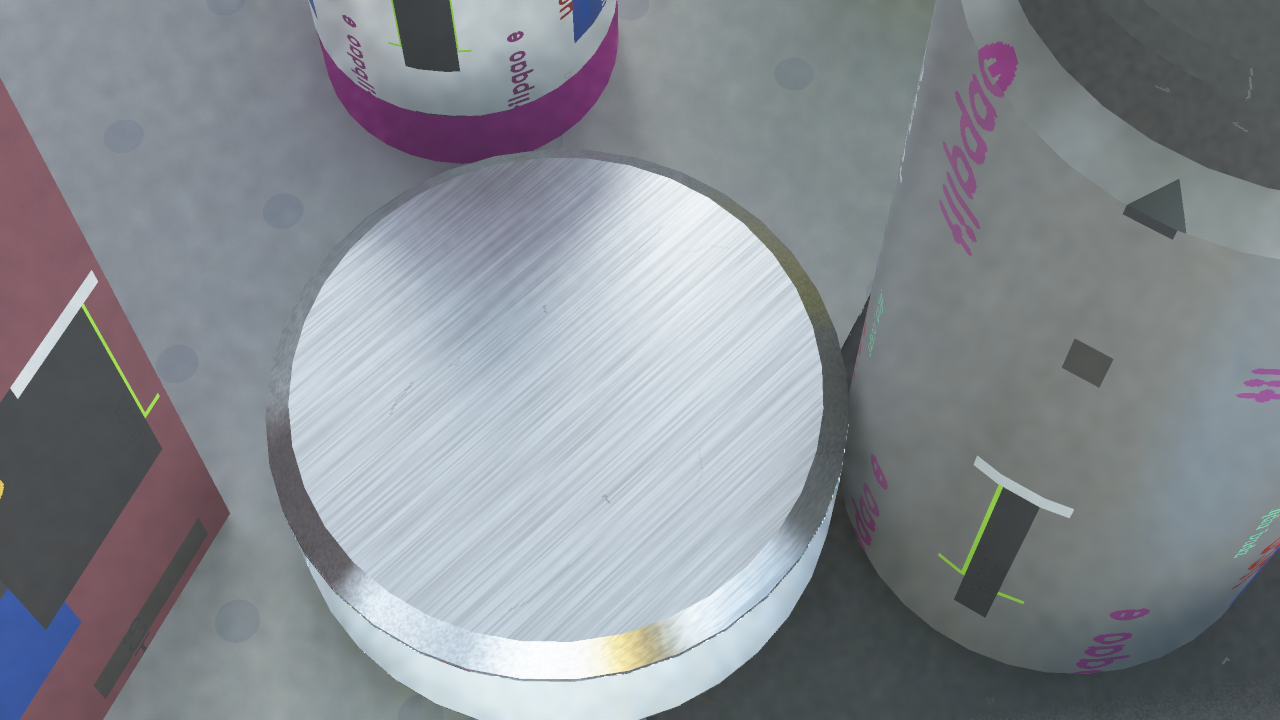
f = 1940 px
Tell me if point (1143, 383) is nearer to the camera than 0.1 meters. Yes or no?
No
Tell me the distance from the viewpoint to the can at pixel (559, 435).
0.275 meters
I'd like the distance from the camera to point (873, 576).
0.304 meters
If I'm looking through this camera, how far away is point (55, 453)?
0.243 meters
